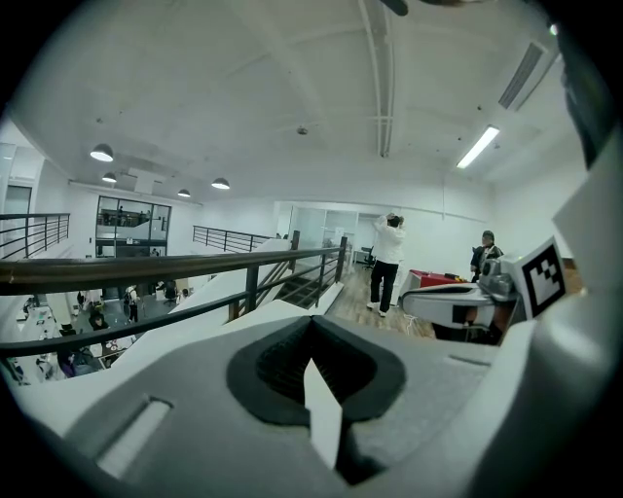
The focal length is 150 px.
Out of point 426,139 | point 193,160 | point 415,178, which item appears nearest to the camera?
point 426,139

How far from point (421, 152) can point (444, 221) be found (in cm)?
181.7

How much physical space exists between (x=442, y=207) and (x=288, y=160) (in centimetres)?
464.8

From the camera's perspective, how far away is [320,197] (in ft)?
13.404

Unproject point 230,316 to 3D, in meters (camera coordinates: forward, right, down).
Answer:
(2.423, -1.541, 1.350)

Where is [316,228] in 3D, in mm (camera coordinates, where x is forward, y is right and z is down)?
(6367, 241, -781)

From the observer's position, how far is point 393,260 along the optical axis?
256.8 cm

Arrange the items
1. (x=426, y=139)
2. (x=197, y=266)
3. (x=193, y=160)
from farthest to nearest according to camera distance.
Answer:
(x=193, y=160) > (x=426, y=139) > (x=197, y=266)

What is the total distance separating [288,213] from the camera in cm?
669.6

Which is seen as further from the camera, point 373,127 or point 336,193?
point 336,193

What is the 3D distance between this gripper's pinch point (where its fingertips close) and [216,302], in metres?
0.718

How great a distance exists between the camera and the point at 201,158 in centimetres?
406.3

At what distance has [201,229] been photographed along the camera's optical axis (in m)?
6.593

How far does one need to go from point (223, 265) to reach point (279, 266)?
3.476 meters

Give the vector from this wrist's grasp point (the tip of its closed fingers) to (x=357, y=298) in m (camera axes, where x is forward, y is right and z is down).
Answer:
(3.042, 1.049, 1.142)

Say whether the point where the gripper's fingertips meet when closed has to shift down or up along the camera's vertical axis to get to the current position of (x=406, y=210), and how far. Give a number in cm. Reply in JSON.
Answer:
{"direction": "up", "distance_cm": 94.3}

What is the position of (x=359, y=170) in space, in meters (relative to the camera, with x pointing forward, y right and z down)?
(3.616, 1.309, -2.044)

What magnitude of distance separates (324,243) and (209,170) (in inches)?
228.67

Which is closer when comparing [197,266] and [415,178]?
[197,266]

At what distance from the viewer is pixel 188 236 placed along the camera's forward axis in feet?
21.372

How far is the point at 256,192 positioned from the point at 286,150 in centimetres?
181.5

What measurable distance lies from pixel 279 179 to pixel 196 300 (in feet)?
13.450

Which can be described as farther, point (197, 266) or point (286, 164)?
point (286, 164)

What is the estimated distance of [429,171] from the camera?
114.92 inches

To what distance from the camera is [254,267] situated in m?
0.823

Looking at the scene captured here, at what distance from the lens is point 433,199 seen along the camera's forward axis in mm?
2946

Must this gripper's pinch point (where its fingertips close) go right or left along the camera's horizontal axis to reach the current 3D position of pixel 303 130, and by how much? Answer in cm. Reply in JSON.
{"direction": "left", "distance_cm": 15.1}
